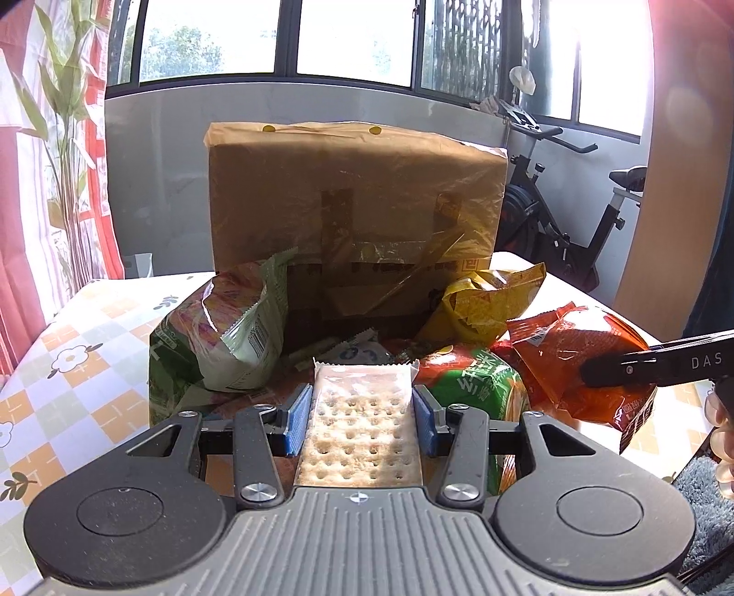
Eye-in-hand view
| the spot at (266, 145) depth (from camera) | 25.1 centimetres |
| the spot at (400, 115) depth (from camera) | 153.5 centimetres |
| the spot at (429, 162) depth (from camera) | 29.0 centimetres |
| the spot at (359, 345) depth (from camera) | 30.3 centimetres |
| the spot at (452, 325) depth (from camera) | 30.0 centimetres |
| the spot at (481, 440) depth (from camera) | 8.1 centimetres |
